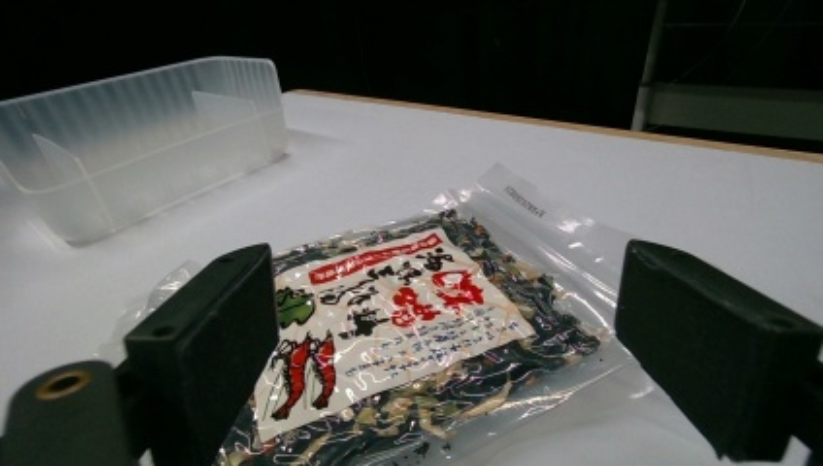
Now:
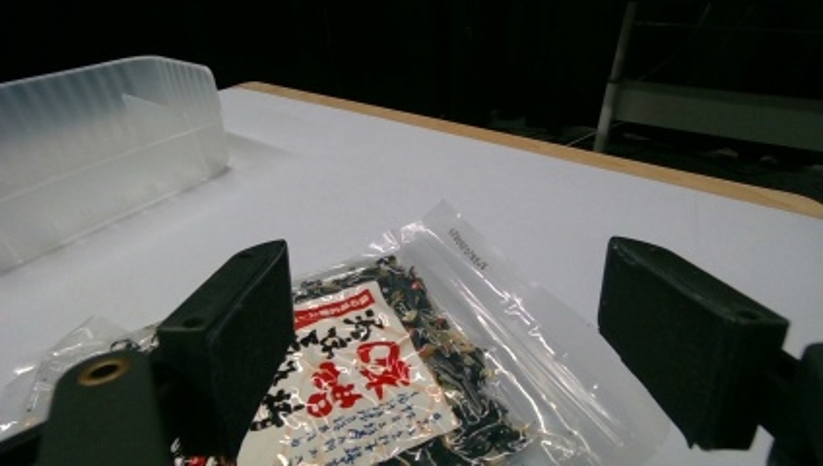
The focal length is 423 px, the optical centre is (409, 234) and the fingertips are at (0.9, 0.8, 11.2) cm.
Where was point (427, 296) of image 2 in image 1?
[491, 238]
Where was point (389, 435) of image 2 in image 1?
[470, 340]
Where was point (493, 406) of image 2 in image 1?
[566, 318]
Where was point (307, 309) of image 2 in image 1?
[380, 250]
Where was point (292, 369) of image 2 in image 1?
[374, 293]
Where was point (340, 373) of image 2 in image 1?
[418, 295]
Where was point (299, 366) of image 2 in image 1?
[380, 290]
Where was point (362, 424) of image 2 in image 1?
[444, 332]
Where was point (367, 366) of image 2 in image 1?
[443, 289]
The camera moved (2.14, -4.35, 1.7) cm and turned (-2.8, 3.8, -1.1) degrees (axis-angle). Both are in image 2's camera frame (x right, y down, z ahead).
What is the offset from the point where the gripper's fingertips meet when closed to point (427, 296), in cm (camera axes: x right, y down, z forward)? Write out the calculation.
Same point in image 1: (491, 238)
Lens distortion: small
Corrected for the turn = (491, 238) rotated by (2.8, -3.8, 1.1) degrees = (462, 219)
Disparity in y = 219 - 296 = -77 px
Pixels from centre = 219 - 234 = -15 px
Depth = (focal length · move down - pixels from centre · move ahead) / disparity = (423 · (-4.35) - (-15) · 1.7) / (-77) = (-1840.05 - (-25.5)) / (-77) = -1814.55 / (-77) = 23.6 cm
Right of the camera = (x - centre x) · depth / focal length = (427 - 409) · 23.6 / 423 = 1.0 cm
Down from the camera = (y - centre y) · depth / focal length = (296 - 234) · 23.6 / 423 = 3.5 cm
Offset = (right, down, depth) - fingertips = (1.0, 3.5, 23.6) - (0.9, 0.8, 11.2) = (0.1, 2.7, 12.4) cm
Is that point where the fingertips would close? no
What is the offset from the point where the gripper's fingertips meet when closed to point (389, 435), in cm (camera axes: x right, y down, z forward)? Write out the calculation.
Same point in image 1: (470, 340)
Lens distortion: small
Corrected for the turn = (470, 340) rotated by (2.8, -3.8, 1.1) degrees = (439, 318)
Disparity in y = 318 - 435 = -117 px
Pixels from centre = 318 - 234 = 84 px
Depth = (focal length · move down - pixels from centre · move ahead) / disparity = (423 · (-4.35) - 84 · 1.7) / (-117) = (-1840.05 - 142.8) / (-117) = -1982.85 / (-117) = 16.9 cm
Right of the camera = (x - centre x) · depth / focal length = (389 - 409) · 16.9 / 423 = -0.8 cm
Down from the camera = (y - centre y) · depth / focal length = (435 - 234) · 16.9 / 423 = 8.0 cm
Offset = (right, down, depth) - fingertips = (-0.8, 8.0, 16.9) - (0.9, 0.8, 11.2) = (-1.7, 7.2, 5.7) cm
Is that point where the fingertips would close? no
